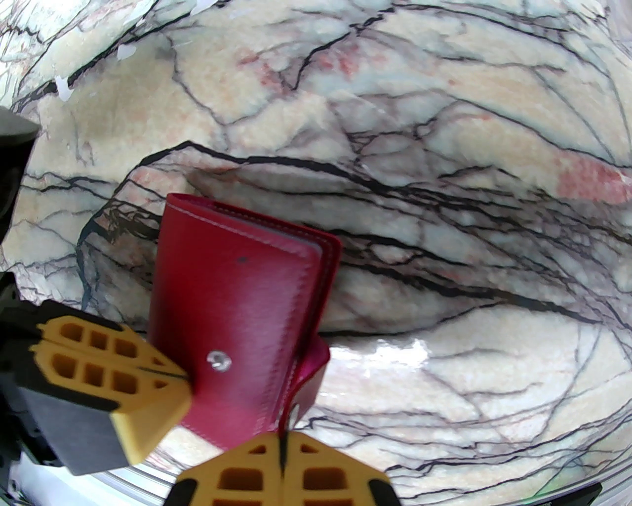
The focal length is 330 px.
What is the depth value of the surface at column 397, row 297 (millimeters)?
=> Approximately 131 millimeters.
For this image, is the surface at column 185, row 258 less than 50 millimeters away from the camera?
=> No.
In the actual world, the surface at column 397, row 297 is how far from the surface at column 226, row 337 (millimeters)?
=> Approximately 70 millimeters.
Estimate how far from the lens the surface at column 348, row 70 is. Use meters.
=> Approximately 0.120 meters.
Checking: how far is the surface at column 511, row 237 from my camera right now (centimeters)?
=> Approximately 11.5 centimeters.
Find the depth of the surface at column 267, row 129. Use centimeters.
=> Approximately 13.2 centimeters.
